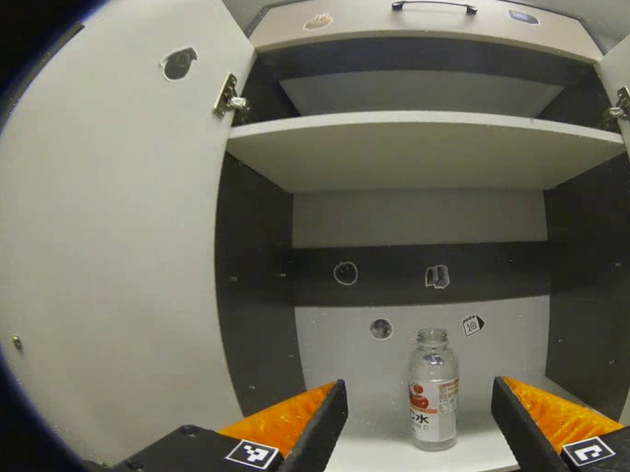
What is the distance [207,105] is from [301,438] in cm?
29.8

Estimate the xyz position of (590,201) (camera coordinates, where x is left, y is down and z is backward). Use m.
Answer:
(-0.375, -0.067, -0.274)

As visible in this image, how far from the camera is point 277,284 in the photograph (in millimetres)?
456

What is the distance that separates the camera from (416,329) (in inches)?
17.90

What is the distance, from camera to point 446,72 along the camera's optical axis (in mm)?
341

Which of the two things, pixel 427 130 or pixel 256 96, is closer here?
pixel 427 130

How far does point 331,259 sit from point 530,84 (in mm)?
473

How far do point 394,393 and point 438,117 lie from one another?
50.1cm

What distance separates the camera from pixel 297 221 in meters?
0.53

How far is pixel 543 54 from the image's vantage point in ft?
0.76

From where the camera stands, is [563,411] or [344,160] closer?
[563,411]

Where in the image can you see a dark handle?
(435, 5)

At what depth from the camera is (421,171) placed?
395 mm

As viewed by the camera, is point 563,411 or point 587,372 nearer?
point 563,411

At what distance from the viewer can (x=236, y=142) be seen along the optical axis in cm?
30.8

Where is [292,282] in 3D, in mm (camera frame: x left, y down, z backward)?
(42, 92, -515)

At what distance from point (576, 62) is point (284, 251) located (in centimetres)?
56.4

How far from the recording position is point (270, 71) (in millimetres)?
369
